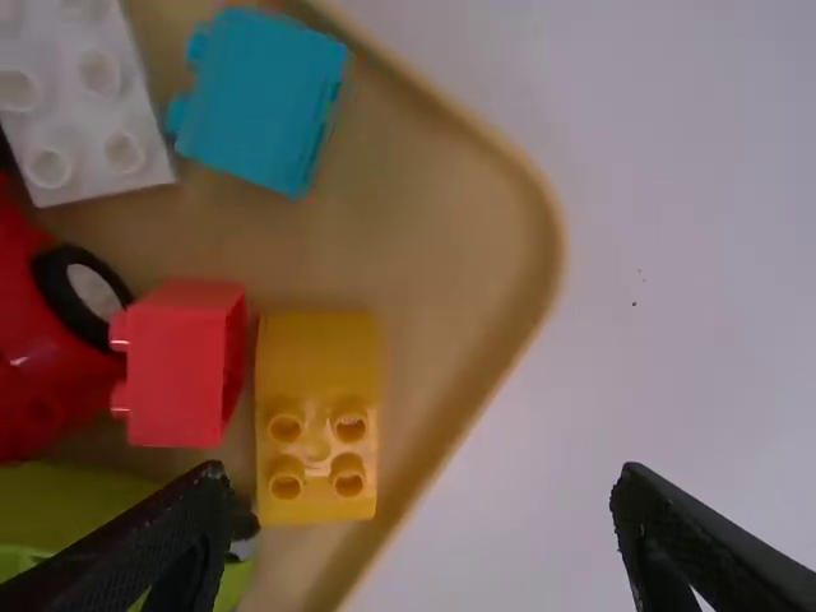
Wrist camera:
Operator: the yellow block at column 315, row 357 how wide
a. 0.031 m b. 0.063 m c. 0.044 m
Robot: a. 0.031 m
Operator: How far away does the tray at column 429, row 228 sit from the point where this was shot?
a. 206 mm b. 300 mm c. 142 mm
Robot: c. 142 mm
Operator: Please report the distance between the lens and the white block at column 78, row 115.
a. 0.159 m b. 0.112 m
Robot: b. 0.112 m
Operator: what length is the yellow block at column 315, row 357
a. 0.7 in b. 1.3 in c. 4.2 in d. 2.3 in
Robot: d. 2.3 in
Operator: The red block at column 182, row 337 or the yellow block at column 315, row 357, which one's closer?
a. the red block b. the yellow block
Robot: a. the red block
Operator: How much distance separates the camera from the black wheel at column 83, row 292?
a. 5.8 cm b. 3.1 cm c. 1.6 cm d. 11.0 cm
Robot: d. 11.0 cm
